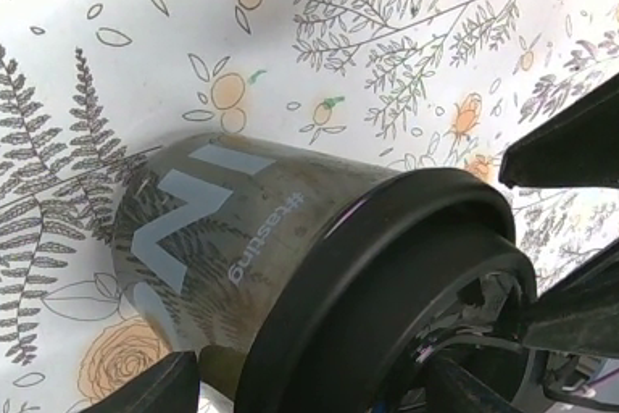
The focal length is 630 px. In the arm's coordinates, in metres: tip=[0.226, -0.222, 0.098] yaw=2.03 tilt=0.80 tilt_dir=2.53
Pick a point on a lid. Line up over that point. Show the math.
Lid: at (352, 328)
Where the gripper would land: (308, 369)
Gap right in the picture ≈ -0.007 m, ignoring height (the point only appears right of the landing spot because of the viewpoint)
Gap up in the picture ≈ 0.025 m
Picture right, in the arm's axes = (cos(yaw), sin(yaw)) = (cos(2.03), sin(2.03)) = (-0.443, 0.896)
Picture up, in the arm's axes = (-sin(yaw), cos(yaw)) = (-0.896, -0.443)
Move = gap right × picture right + gap up × picture up = -0.007 × (-0.443, 0.896) + 0.025 × (-0.896, -0.443) = (-0.019, -0.017) m
Goal = tip + move = (0.226, -0.222) + (-0.019, -0.017) = (0.207, -0.239) m
Distance to move = √((-0.019)² + (-0.017)²) = 0.025 m
Lined up before the move (within 0.02 m)? 0.025 ≥ 0.02, so no
